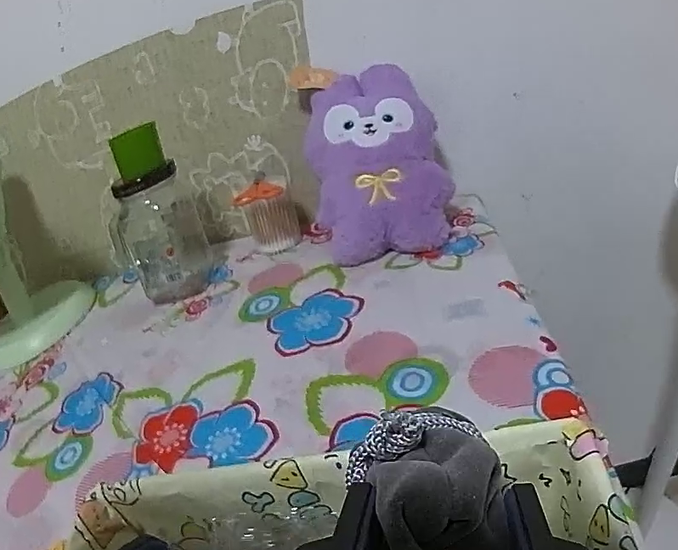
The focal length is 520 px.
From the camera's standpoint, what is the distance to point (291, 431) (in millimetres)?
329

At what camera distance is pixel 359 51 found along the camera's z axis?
1.852 feet

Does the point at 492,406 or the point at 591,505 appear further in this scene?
the point at 492,406

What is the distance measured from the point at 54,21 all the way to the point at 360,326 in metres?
0.549

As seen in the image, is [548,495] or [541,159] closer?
[548,495]

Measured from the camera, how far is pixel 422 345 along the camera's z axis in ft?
1.230

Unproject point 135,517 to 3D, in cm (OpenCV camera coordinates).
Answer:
(-8.5, 9.1, 18.2)

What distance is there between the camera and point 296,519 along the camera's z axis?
6.90 inches

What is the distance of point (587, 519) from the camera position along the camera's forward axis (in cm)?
13.2

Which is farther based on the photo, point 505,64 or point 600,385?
point 600,385

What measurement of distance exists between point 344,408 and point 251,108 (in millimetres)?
404

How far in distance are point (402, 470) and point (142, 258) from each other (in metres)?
0.475

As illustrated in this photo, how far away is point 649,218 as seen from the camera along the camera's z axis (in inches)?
25.06

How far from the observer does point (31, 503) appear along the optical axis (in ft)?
1.070

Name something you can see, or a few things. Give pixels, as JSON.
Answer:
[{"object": "speckled cord", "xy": [398, 434]}]

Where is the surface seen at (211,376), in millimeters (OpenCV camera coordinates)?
(-104, 78, 409)

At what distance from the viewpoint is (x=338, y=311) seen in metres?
0.445

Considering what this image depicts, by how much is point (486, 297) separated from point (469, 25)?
1.109 feet
